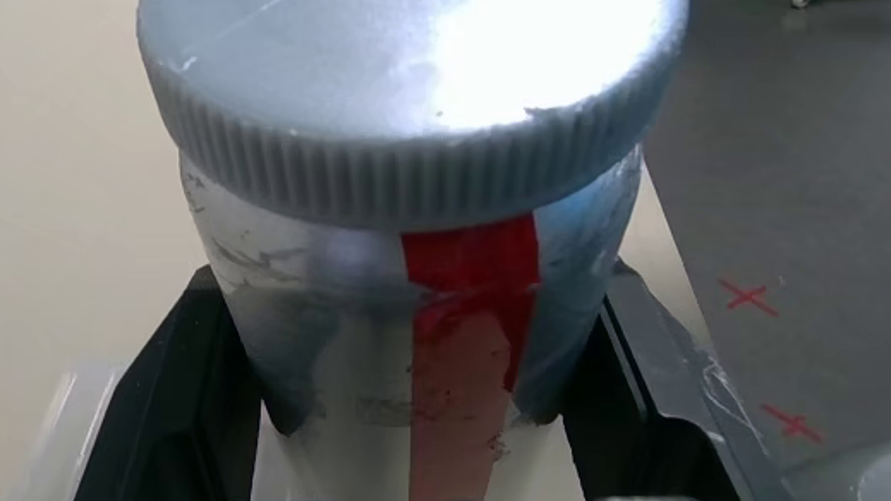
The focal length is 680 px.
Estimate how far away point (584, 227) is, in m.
0.075
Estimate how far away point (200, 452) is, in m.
0.089
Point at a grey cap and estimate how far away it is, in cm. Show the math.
Location: (435, 54)
Edge pixels: (141, 45), (678, 45)
Apparent size = 678 − 141 = 537 px
Real size ≈ 5.5 cm
Depth = focal length × real size / apparent size = 680 × 5.5 / 537 = 7.0 cm
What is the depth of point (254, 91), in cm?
6.5
